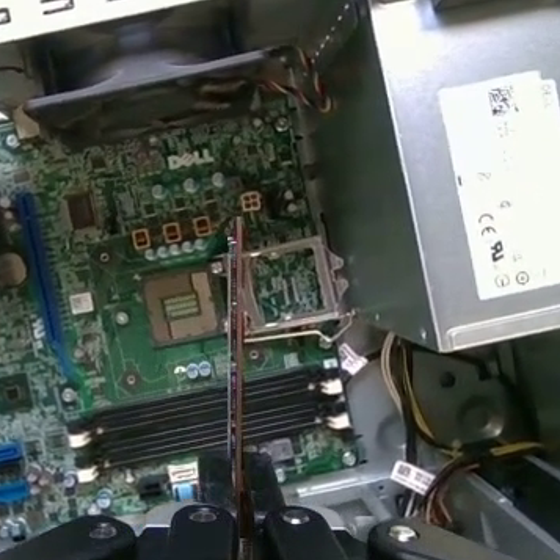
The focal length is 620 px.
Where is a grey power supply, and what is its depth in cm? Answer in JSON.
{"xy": [490, 196], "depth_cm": 22.5}
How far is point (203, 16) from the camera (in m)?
0.225
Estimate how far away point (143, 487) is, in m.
0.367
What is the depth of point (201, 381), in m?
0.372
